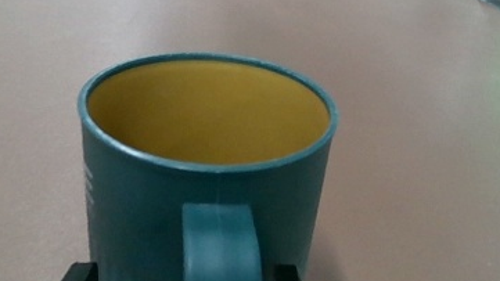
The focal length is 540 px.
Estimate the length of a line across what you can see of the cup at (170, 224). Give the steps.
Real size ≈ 6.9 cm
Endpoints: (88, 207), (307, 254)
Apparent size = sqrt((307 - 88)^2 + (254 - 207)^2) = 224 px
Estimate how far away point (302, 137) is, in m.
0.184
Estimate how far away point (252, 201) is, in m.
0.140
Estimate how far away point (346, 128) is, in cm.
36.6
